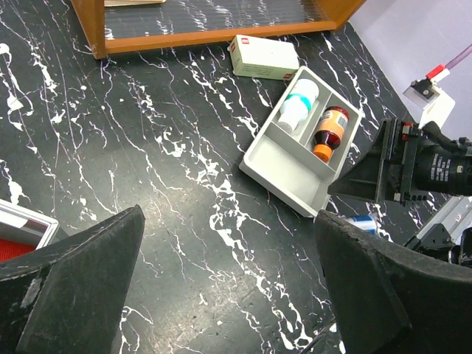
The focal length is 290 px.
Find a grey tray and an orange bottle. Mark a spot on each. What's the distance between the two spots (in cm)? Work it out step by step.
Grey tray: at (279, 160), depth ~ 45.8 cm
Orange bottle: at (333, 122), depth ~ 47.2 cm
Gap across the image ~ 11.2 cm
Depth gap = 47.2 - 45.8 = 1.4 cm
Straight-line distance = sqrt(gap across the image**2 + depth gap**2) = sqrt(11.2**2 + 1.4**2) = 11.3 cm
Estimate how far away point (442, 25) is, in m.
0.562
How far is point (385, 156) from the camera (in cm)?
33.0
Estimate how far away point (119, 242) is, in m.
0.120
